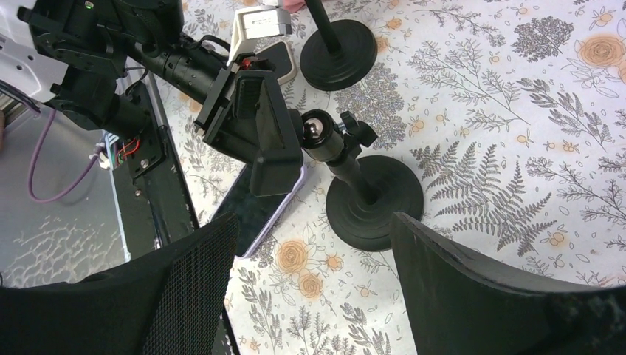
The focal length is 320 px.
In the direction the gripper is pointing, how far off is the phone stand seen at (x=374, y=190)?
Roughly 138 mm ahead of the tips.
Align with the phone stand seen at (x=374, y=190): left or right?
Right for the phone stand seen at (x=374, y=190).
